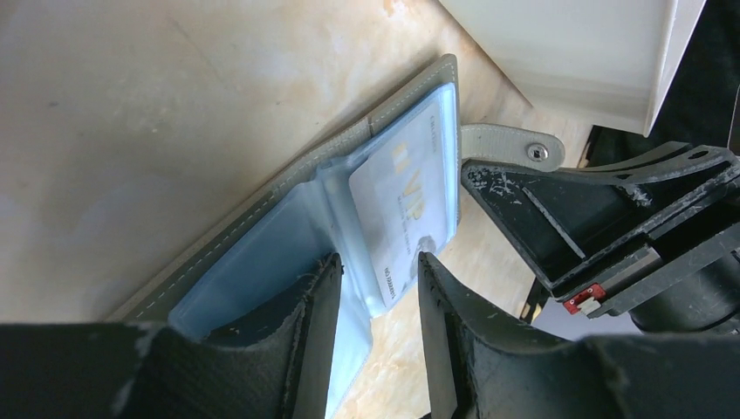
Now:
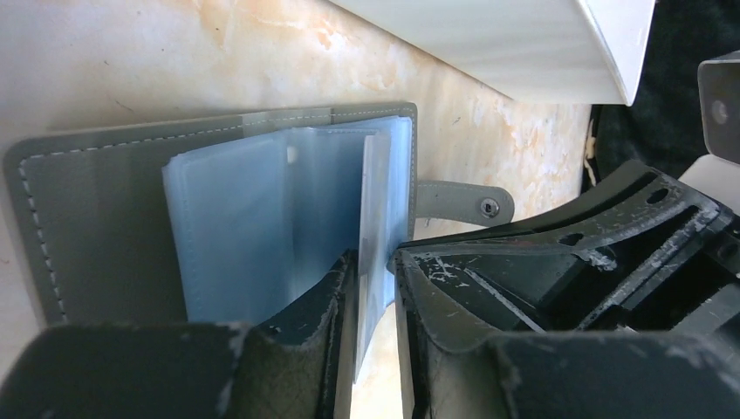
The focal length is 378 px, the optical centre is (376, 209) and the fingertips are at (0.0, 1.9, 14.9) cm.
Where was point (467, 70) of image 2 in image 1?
[505, 70]
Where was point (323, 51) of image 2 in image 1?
[384, 17]
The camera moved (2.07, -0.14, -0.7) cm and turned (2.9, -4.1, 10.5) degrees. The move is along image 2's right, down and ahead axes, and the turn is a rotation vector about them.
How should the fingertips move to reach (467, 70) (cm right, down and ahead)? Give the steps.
In image 1: (505, 70)
Lens distortion: small
With the camera's turn undone = (505, 70) rotated by (-2.9, 4.1, -10.5) degrees = (507, 65)
Parallax in x = 507 − 467 = 40 px
Pixels from centre = 507 − 376 = 131 px
Depth = (focal length × move right − pixels from centre × move ahead) ÷ parallax = (378 × 2.07 − 131 × (-0.7)) ÷ 40 = (782.46 − (-91.7)) ÷ 40 = 874.16 ÷ 40 = 21.9 cm
Right of the camera = (x − centre x) × depth ÷ focal length = (467 − 376) × 21.9 ÷ 378 = 5.3 cm
Down from the camera = (y − centre y) × depth ÷ focal length = (70 − 209) × 21.9 ÷ 378 = -8.1 cm
From the fingertips = (right, down, depth) − fingertips = (5.3, -8.1, 21.9) − (0.0, 1.9, 14.9) = (5.3, -10.0, 7.0) cm
Between the fingers? no
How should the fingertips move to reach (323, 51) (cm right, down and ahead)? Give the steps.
In image 1: (384, 17)
Lens distortion: small
With the camera's turn undone = (384, 17) rotated by (-2.9, 4.1, -10.5) degrees = (378, 40)
Parallax in x = 378 − 323 = 55 px
Pixels from centre = 378 − 376 = 2 px
Depth = (focal length × move right − pixels from centre × move ahead) ÷ parallax = (378 × 2.07 − 2 × (-0.7)) ÷ 55 = (782.46 − (-1.4)) ÷ 55 = 783.86 ÷ 55 = 14.3 cm
Right of the camera = (x − centre x) × depth ÷ focal length = (323 − 376) × 14.3 ÷ 378 = -2.0 cm
Down from the camera = (y − centre y) × depth ÷ focal length = (51 − 209) × 14.3 ÷ 378 = -6.0 cm
From the fingertips = (right, down, depth) − fingertips = (-2.0, -6.0, 14.3) − (0.0, 1.9, 14.9) = (-2.0, -7.9, -0.6) cm
Between the fingers? no
